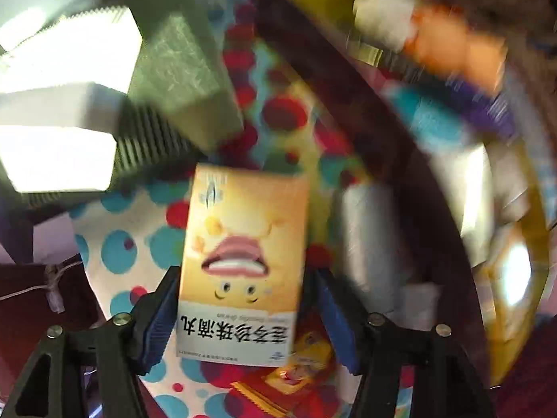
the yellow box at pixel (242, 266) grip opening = 51 mm.
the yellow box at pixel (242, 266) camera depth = 100 mm.
